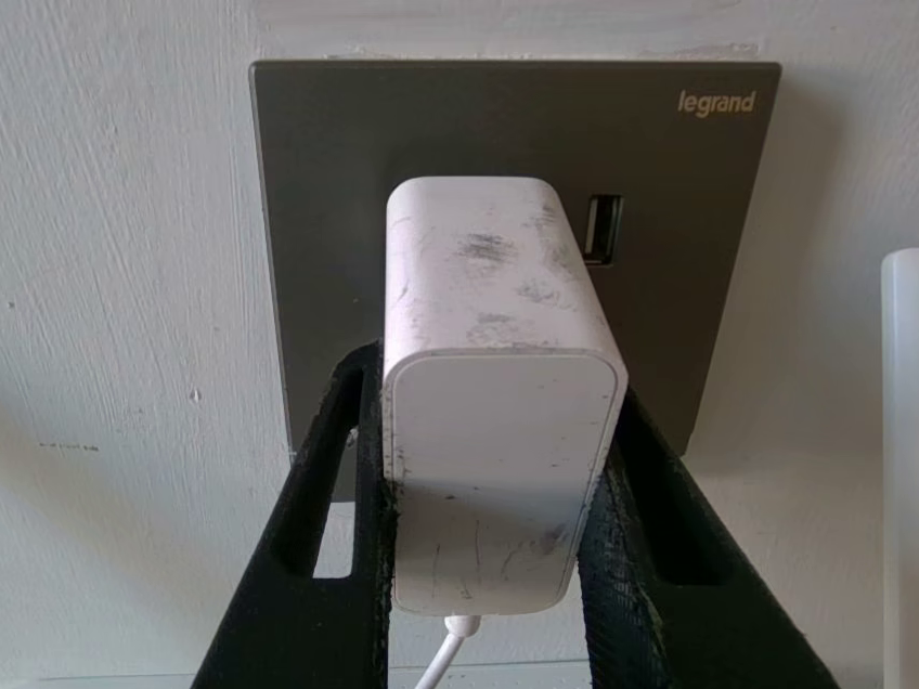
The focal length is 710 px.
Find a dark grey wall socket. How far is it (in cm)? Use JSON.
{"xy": [637, 133], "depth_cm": 12.1}
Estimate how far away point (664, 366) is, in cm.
14.4
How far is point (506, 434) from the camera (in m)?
0.10
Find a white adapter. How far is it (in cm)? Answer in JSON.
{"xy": [503, 391], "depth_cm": 9.1}
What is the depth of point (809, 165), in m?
0.13
